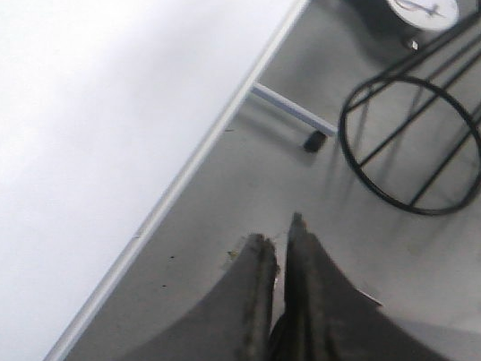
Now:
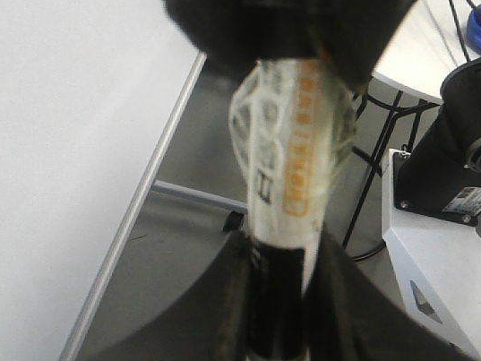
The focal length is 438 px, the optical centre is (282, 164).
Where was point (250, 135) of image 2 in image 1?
moved
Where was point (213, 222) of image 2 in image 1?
[295, 136]
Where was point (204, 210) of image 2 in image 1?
[290, 122]
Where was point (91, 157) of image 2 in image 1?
[235, 7]
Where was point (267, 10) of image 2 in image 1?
moved
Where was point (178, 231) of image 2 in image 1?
[262, 135]
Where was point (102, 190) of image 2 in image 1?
[236, 44]
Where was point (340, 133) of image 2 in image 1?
moved
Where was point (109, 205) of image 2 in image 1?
[238, 62]
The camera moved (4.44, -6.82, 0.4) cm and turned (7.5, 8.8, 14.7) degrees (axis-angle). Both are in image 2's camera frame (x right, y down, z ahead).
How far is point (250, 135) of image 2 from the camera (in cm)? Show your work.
In image 1: it moved, so can't triangulate
Depth: about 9.2 cm
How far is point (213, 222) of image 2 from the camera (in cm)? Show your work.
In image 1: (295, 136)
Lens distortion: small
Corrected for the turn = (295, 136) rotated by (-7.5, -8.8, -14.7) degrees = (228, 199)
Parallax in y = 199 - 222 = -23 px
Pixels from centre = 199 - 164 = 35 px
Depth = (focal length * move down - pixels from centre * move ahead) / parallax = (438 * (-6.82) - 35 * 0.4) / (-23) = (-2987.16 - 14) / (-23) = -3001.16 / (-23) = 130.5 cm
